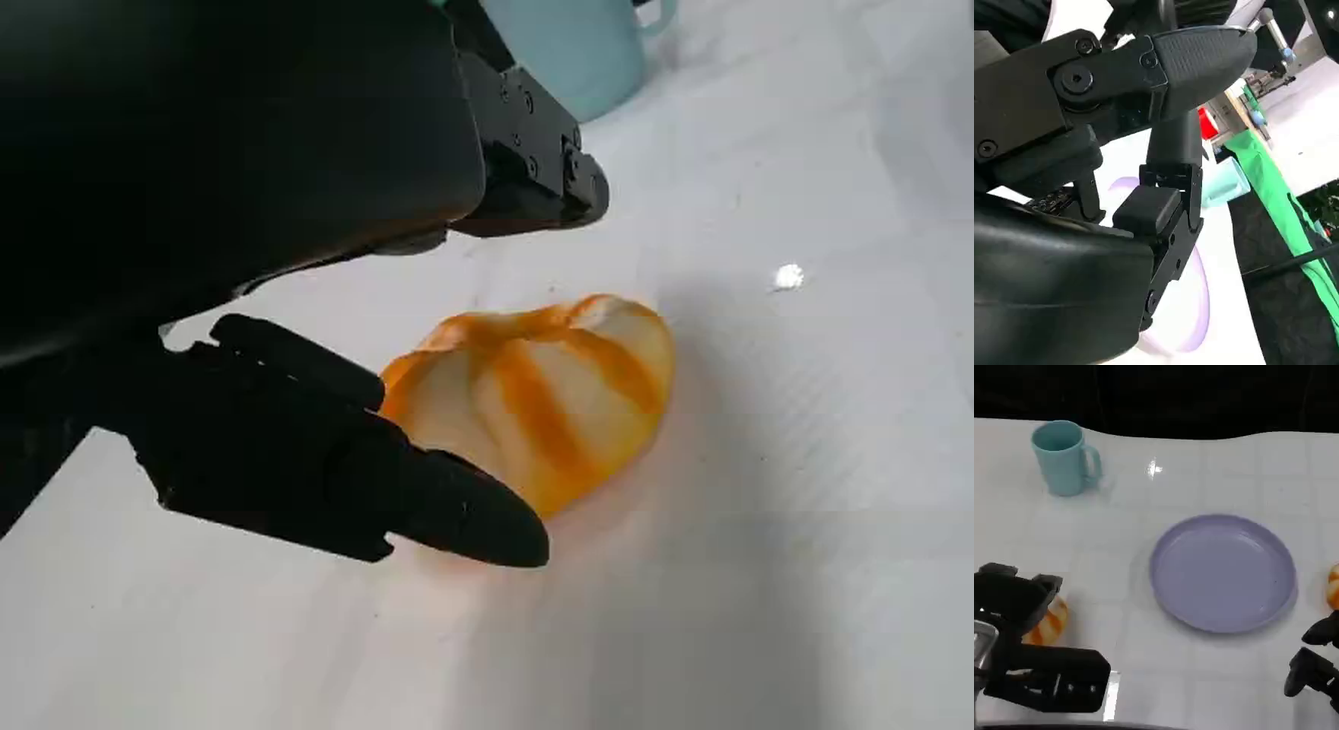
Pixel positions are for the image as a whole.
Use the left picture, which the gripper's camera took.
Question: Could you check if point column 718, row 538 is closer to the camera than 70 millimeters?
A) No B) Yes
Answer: A

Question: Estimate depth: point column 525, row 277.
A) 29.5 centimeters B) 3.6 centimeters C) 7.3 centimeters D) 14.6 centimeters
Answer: A

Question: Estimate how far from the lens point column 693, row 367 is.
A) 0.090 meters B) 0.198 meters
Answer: B

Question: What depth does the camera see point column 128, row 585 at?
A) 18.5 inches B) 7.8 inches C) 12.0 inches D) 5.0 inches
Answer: C

